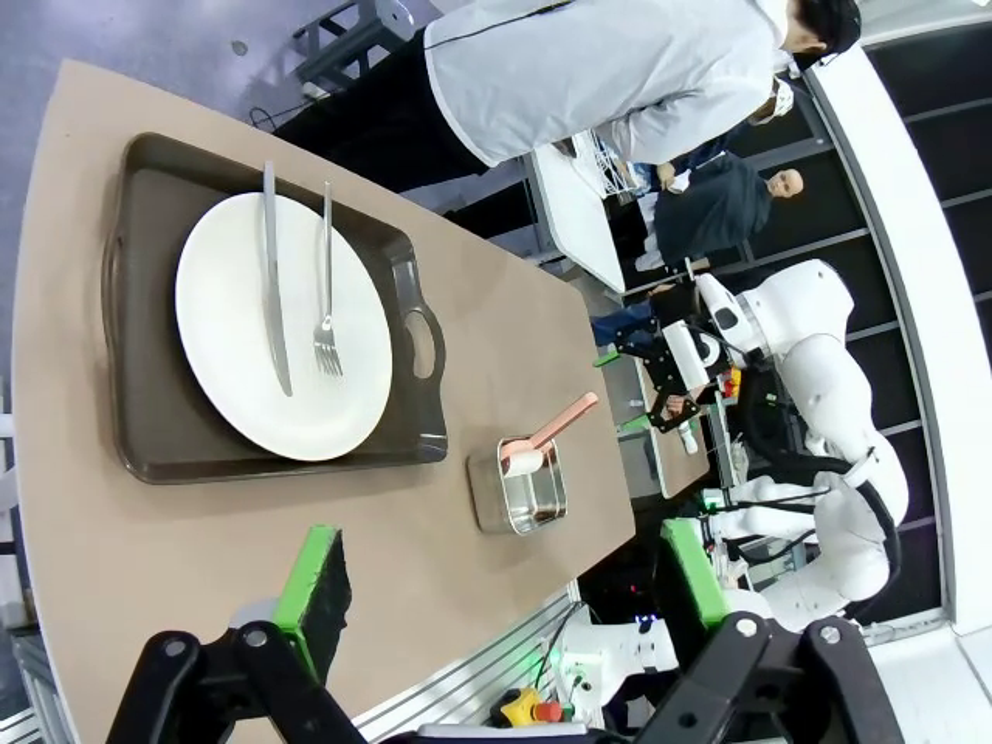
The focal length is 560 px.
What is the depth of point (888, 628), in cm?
343.7
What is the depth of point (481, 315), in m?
0.852
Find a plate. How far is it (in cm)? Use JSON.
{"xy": [329, 417], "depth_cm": 50.5}
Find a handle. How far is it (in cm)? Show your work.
Position in the image: (591, 399)
Opposite edges: (531, 446), (594, 395)
Apparent span = sqrt((594 - 531)^2 + (446 - 395)^2) = 81 px
Real span: about 10.8 cm
Depth = focal length * real span / apparent span = 560 * 10.8 / 81 = 74.7 cm
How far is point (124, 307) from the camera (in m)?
0.356
